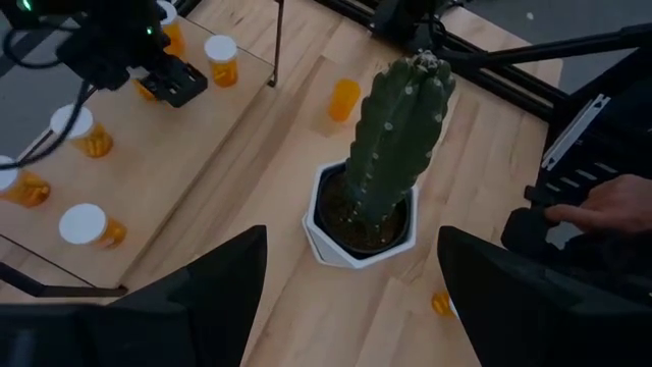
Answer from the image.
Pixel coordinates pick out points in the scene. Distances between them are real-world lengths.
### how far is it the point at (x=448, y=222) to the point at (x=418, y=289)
12.7 centimetres

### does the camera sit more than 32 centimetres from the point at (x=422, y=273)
yes

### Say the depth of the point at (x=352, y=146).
30.5 centimetres

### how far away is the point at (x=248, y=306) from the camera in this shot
8.8 centimetres

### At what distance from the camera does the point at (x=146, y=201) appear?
43.9 centimetres

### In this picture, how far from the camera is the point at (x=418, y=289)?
51.5 centimetres

